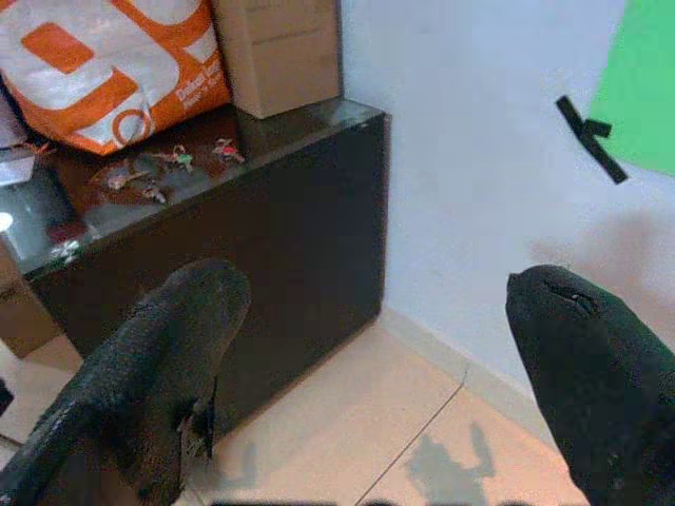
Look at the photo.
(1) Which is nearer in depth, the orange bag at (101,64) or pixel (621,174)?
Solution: pixel (621,174)
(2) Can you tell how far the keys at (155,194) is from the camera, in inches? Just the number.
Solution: 22.1
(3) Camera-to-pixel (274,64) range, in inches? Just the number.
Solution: 26.8
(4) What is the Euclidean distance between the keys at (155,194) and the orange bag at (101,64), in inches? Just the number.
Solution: 8.2
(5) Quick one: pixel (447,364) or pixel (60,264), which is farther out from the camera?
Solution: pixel (447,364)
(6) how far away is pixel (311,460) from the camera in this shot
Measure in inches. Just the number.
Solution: 32.8
